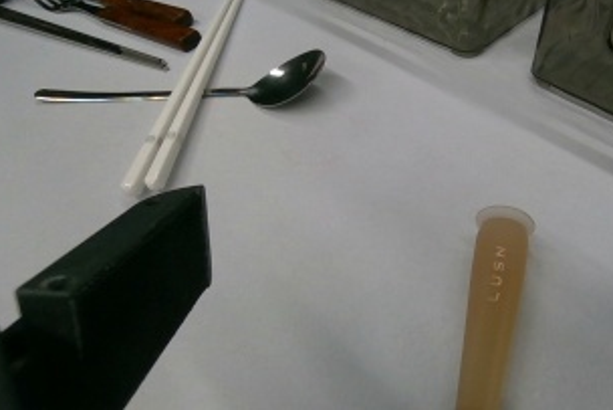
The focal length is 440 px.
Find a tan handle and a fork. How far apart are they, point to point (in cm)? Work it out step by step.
Tan handle: pixel (505, 223), depth ≈ 15.6 cm
Fork: pixel (176, 35), depth ≈ 28.5 cm
Difference across the image ≈ 20.5 cm
Depth difference = 28.5 - 15.6 = 12.9 cm
Straight-line distance = √(difference across the image² + depth difference²) = √(20.5² + 12.9²) = 24.2 cm
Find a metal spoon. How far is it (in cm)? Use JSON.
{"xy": [289, 79], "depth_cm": 22.9}
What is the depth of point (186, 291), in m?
0.078
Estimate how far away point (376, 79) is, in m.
0.244
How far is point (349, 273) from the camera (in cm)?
16.3
